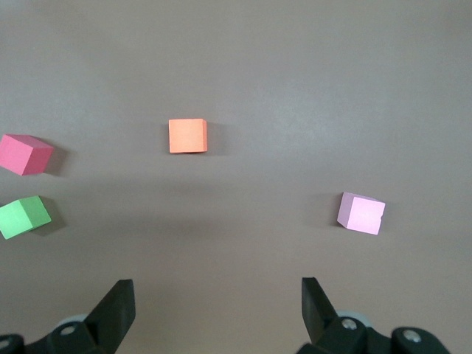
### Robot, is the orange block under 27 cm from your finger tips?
nope

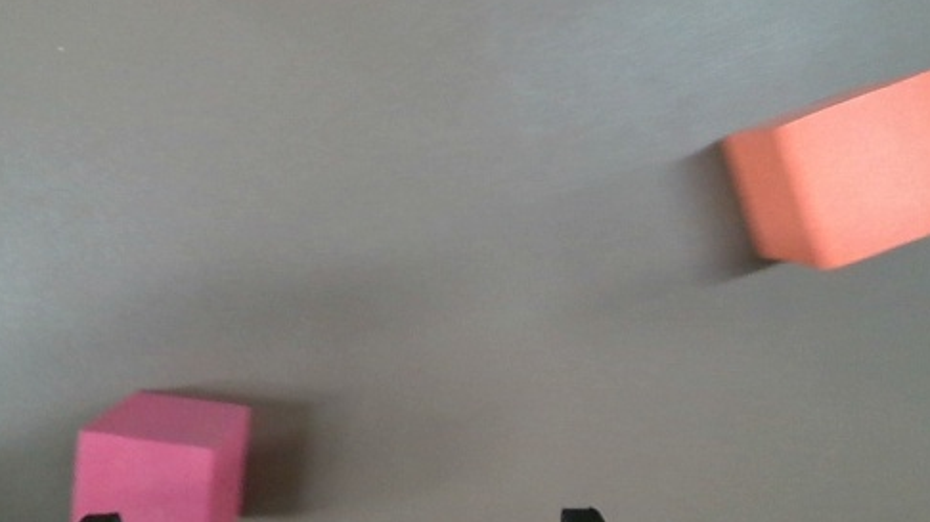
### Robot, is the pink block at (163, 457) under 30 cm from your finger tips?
yep

